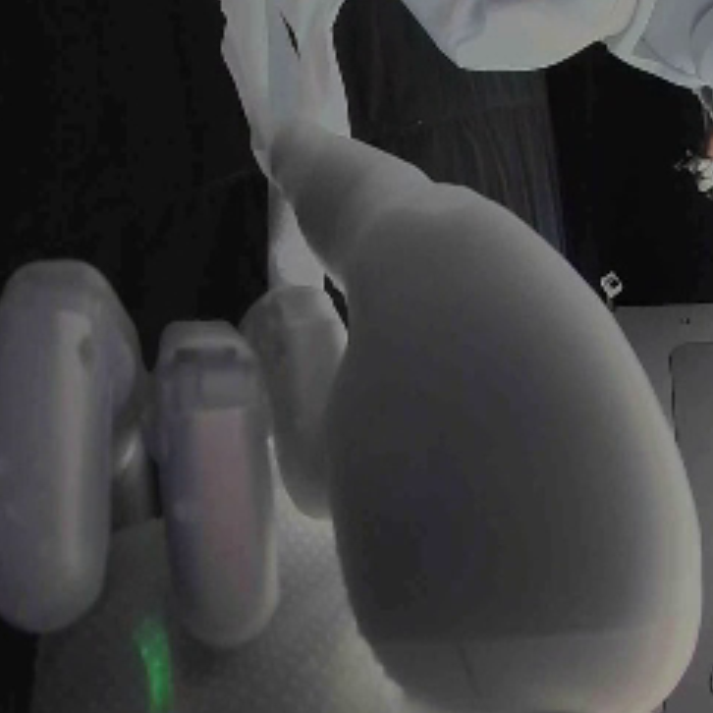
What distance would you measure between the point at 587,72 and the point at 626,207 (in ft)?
2.464

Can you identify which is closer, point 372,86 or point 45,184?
point 45,184

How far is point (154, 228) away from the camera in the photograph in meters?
0.484

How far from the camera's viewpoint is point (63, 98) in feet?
1.198

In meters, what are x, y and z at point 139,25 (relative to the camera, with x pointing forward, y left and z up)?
(0.416, 0.303, 0.351)

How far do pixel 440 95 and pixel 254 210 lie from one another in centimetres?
74.7

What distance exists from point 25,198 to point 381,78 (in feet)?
2.533

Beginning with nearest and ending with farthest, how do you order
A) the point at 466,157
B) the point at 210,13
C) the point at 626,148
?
the point at 210,13, the point at 466,157, the point at 626,148

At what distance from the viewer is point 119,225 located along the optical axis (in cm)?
44.7

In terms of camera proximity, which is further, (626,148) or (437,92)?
(626,148)

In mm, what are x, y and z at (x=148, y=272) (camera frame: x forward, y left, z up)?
(484, 278, 83)

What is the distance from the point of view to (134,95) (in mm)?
432

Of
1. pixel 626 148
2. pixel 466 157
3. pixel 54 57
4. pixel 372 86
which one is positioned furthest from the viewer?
pixel 626 148

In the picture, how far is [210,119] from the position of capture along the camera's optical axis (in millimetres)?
526

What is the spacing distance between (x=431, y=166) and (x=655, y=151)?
1.959 meters

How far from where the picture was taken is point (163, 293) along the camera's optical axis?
50.2cm

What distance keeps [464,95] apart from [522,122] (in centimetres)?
68.2

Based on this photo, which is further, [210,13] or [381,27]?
[381,27]

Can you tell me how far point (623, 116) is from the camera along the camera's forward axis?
193.3cm

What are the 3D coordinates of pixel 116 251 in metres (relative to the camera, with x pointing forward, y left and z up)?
(0.448, 0.309, 0.098)

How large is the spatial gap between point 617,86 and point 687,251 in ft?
3.266

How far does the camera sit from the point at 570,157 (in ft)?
7.260

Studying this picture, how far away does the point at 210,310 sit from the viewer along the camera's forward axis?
55.9cm
